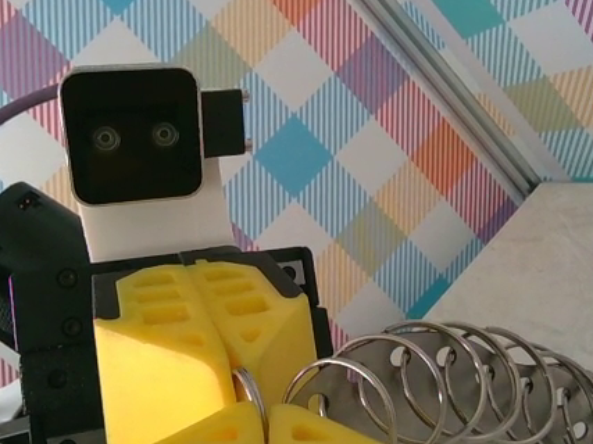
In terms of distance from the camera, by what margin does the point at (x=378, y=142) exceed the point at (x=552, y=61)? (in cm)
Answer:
About 15.9 cm.
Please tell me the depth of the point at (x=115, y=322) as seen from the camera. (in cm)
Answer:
It's about 11.6 cm away.
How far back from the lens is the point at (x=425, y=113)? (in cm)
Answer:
Somewhere near 86.3 cm.
